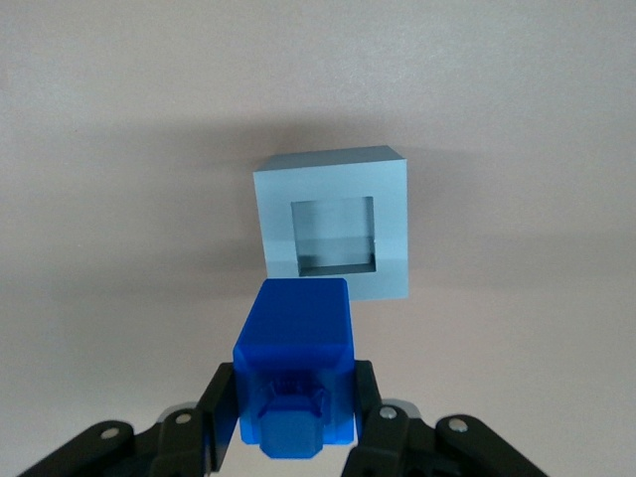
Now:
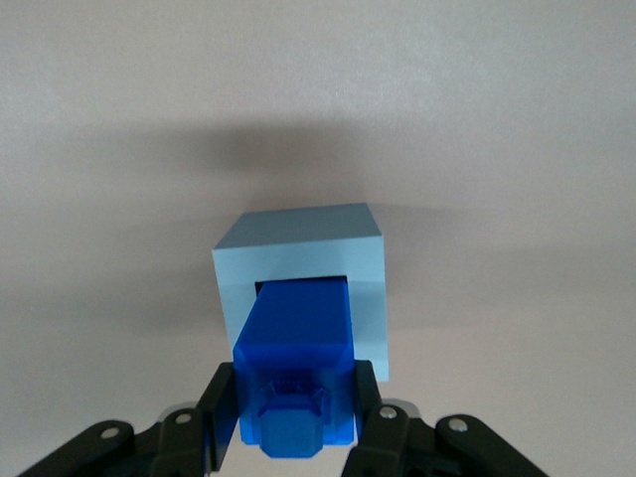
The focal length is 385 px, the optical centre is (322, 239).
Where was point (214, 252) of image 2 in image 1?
[254, 175]
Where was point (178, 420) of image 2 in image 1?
on the gripper
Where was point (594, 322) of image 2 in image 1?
[598, 262]
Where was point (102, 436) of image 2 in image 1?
on the gripper
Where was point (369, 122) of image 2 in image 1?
[391, 68]
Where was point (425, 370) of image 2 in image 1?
[439, 307]
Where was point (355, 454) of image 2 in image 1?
on the gripper
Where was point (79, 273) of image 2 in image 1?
[123, 212]
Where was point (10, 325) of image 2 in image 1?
[59, 261]
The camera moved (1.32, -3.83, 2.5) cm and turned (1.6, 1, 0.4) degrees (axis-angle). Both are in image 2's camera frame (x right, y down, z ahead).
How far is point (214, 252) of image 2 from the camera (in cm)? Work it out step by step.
In image 1: (254, 175)
Lens distortion: small
Corrected for the turn = (254, 175) rotated by (-1.6, -1, -0.4) degrees = (247, 186)
Shift in y = 186 - 252 = -66 px
Pixels from centre = 186 - 239 = -53 px
Depth = (focal length * move down - pixels from centre * move ahead) / shift = (385 * (-3.83) - (-53) * 2.5) / (-66) = (-1474.55 - (-132.5)) / (-66) = -1342.05 / (-66) = 20.3 cm
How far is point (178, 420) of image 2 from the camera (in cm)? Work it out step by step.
In image 1: it moves with the camera, so can't triangulate
Estimated depth ≈ 10.5 cm
